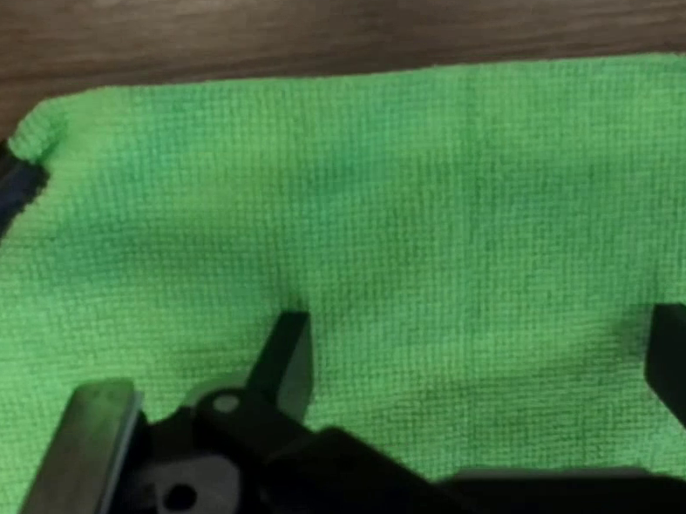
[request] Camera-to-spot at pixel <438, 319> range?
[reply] 16 cm.
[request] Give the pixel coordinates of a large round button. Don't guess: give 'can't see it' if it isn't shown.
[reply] can't see it
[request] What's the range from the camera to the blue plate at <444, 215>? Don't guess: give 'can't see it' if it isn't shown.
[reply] can't see it
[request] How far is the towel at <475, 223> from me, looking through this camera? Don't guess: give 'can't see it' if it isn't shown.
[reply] The towel at <475, 223> sits about 15 cm away.
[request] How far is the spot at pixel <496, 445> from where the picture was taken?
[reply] I'd say 17 cm.
